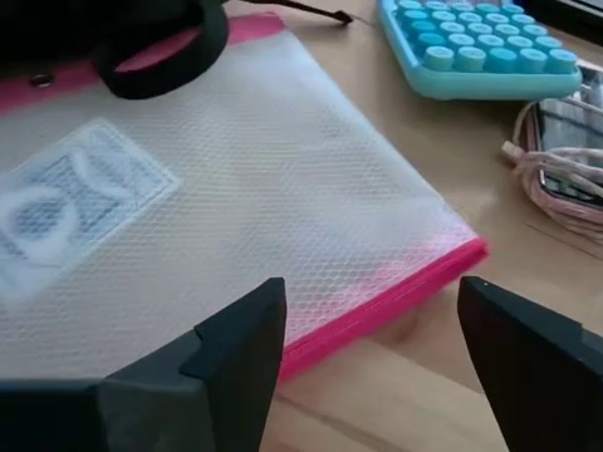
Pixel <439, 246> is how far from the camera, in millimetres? Approximately 196 mm
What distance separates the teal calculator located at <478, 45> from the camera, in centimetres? Approximately 24.6 cm
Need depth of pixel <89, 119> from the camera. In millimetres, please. Approximately 240 mm
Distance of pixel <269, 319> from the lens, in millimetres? Approximately 86 mm
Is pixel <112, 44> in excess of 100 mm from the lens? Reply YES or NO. YES
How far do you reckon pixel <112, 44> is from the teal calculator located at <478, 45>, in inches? Approximately 8.9 in
